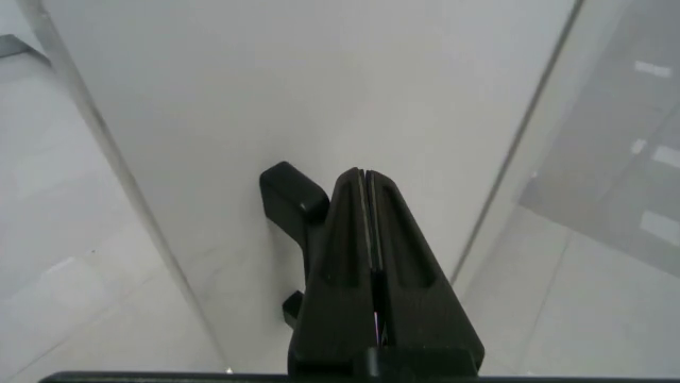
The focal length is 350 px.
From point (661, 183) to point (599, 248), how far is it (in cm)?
27.2

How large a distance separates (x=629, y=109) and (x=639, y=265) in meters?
0.48

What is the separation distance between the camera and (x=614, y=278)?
970 millimetres

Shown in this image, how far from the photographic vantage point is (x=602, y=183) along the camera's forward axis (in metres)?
0.94

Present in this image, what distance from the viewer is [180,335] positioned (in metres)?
0.78

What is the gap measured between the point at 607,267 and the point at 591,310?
183 mm

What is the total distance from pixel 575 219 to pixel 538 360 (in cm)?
46.0

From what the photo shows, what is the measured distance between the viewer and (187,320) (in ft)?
2.67

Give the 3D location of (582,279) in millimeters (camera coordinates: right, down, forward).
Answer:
(668, 239, 961)

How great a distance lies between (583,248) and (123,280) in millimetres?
1293

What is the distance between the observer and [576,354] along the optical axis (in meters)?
0.80

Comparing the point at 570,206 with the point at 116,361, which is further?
the point at 570,206

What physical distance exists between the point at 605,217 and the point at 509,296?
36.6cm

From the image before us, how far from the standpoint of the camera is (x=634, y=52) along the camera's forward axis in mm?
763

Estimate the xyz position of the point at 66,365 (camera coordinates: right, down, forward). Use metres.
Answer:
(-0.573, 0.360, 0.724)

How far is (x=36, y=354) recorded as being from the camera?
725 millimetres

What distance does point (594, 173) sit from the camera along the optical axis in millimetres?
939

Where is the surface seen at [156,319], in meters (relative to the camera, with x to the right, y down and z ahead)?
(-0.430, 0.296, 0.811)

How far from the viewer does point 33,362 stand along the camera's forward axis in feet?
2.35
